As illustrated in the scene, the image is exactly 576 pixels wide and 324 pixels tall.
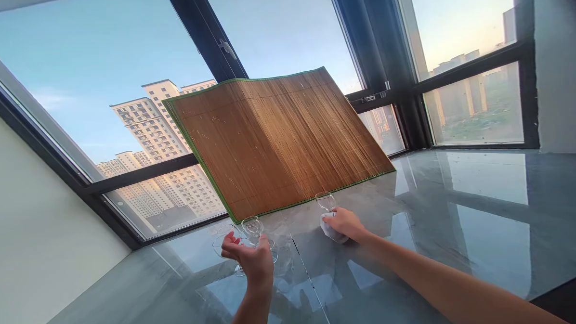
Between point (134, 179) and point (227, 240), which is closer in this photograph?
point (227, 240)

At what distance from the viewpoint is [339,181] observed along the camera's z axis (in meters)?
0.734

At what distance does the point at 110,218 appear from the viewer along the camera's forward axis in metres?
0.709

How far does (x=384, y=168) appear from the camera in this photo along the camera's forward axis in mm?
780

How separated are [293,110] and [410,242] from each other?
762 millimetres

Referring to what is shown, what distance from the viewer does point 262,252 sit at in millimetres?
286

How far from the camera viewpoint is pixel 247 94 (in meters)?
0.696

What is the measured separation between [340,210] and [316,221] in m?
0.148

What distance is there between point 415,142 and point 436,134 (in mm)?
100

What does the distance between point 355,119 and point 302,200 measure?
0.605 meters

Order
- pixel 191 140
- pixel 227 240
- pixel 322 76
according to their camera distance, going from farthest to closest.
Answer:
pixel 322 76 → pixel 191 140 → pixel 227 240

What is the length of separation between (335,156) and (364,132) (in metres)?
0.228

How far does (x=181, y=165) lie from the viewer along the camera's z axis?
74.8cm

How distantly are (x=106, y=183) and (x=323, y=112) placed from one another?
3.923ft

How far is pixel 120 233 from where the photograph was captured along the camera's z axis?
720 mm

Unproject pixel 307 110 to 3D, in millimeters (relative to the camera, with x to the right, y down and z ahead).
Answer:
(94, -344, 776)

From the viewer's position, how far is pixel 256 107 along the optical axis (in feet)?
2.299

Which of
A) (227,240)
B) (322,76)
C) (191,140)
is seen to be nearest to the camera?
(227,240)

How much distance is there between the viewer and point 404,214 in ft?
1.453

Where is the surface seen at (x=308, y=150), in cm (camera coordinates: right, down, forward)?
(9.6, -6.9, 73.1)

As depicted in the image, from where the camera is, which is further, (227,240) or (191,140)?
(191,140)

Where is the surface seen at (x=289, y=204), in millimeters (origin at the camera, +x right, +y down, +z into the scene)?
(7, 263, 689)

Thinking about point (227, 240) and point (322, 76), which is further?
point (322, 76)
